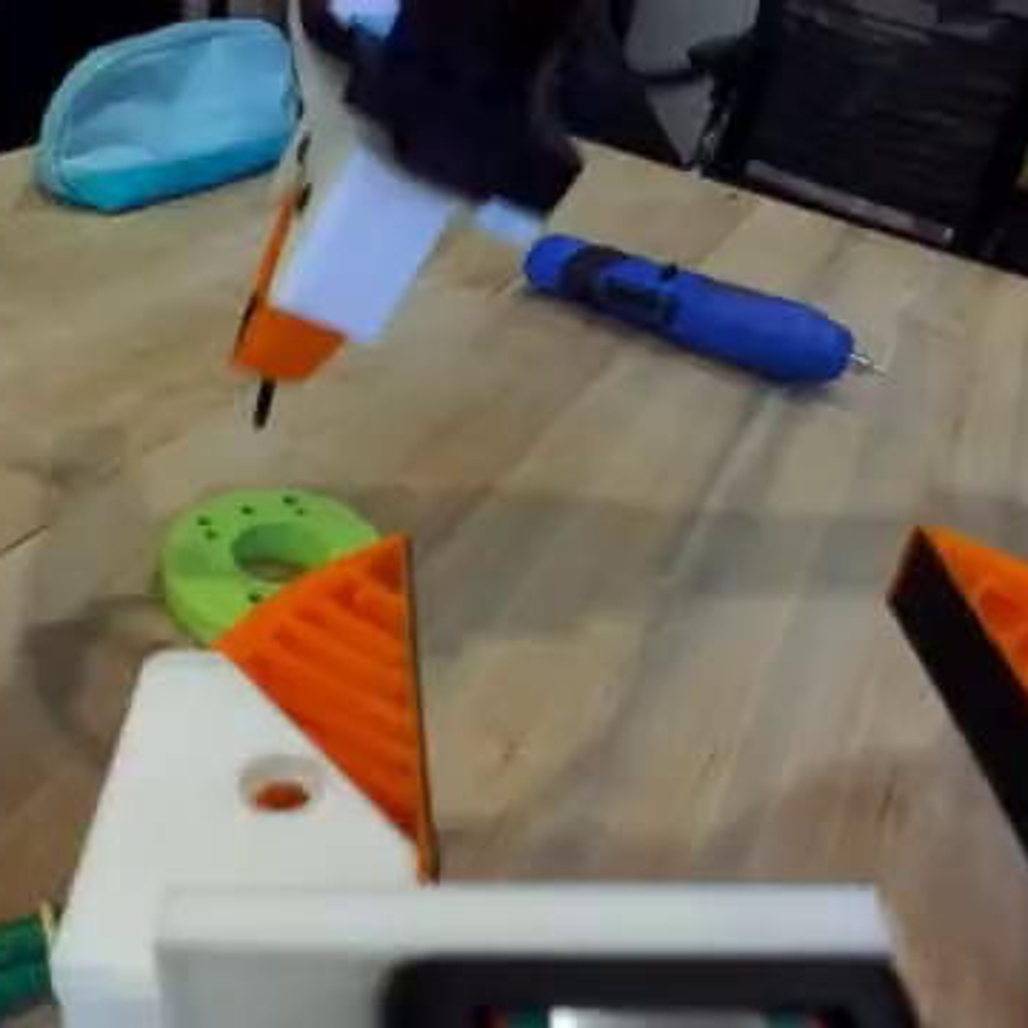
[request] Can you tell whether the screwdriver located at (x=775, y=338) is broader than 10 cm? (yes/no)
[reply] no
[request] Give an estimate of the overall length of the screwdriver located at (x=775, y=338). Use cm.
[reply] 23.6 cm
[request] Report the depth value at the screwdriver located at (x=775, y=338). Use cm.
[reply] 60.4 cm
